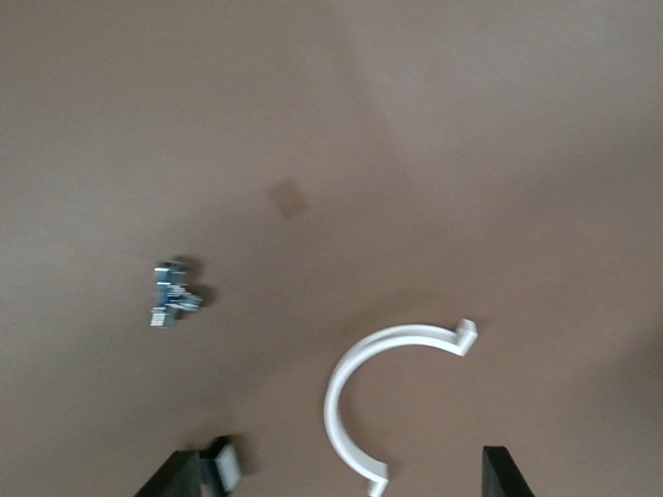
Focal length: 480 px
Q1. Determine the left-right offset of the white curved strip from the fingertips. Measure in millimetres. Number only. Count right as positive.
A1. 83

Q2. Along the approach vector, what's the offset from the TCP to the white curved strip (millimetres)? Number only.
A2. 256

